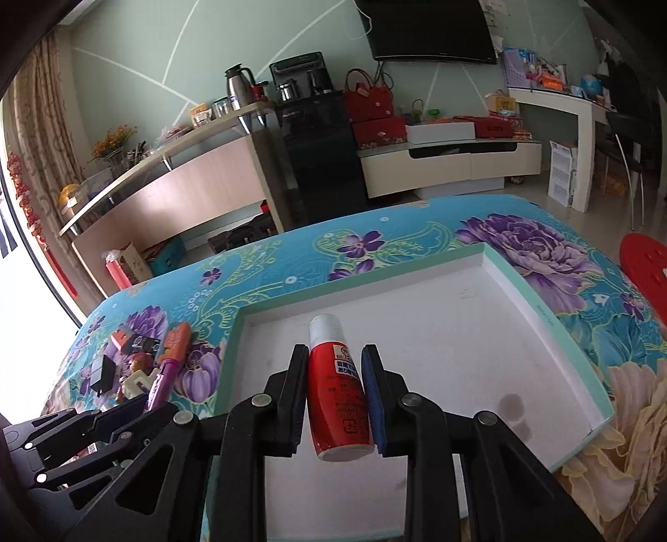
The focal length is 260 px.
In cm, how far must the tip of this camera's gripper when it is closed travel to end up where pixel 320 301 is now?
14.7

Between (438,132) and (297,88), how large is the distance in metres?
0.77

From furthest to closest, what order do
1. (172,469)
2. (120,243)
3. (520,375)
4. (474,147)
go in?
(120,243) → (474,147) → (520,375) → (172,469)

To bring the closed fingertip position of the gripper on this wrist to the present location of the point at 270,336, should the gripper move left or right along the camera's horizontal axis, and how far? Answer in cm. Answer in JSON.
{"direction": "left", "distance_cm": 6.8}

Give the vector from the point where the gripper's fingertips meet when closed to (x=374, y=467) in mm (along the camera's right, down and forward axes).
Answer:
(28, 88, 13)

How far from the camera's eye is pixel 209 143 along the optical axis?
128.5 cm

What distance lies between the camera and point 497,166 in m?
1.19

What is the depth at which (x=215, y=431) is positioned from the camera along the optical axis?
66 millimetres

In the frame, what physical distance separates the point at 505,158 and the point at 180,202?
201.3cm

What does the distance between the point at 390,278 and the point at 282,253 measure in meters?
0.19

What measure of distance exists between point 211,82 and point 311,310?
1650mm

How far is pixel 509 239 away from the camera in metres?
0.28

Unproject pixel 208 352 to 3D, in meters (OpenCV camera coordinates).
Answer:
(-0.148, 0.079, 0.274)

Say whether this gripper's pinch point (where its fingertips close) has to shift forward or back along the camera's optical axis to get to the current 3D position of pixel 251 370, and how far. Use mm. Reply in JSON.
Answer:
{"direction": "forward", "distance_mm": 107}

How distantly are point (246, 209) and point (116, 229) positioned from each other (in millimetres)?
953

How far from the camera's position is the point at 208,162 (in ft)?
3.89

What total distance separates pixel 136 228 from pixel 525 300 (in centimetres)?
194.2

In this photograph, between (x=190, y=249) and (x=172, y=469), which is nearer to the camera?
(x=172, y=469)

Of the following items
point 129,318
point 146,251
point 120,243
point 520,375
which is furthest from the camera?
point 146,251

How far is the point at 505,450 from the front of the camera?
0.05m

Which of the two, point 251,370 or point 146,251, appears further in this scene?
point 146,251

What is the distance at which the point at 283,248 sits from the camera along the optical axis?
0.40m

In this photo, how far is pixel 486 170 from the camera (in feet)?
3.96

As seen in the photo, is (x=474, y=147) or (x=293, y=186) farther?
(x=293, y=186)

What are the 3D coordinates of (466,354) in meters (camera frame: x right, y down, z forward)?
(0.113, 0.057, 0.190)

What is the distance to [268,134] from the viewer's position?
3.798 ft

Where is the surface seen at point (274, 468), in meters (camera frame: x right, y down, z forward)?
(-0.044, 0.138, 0.155)
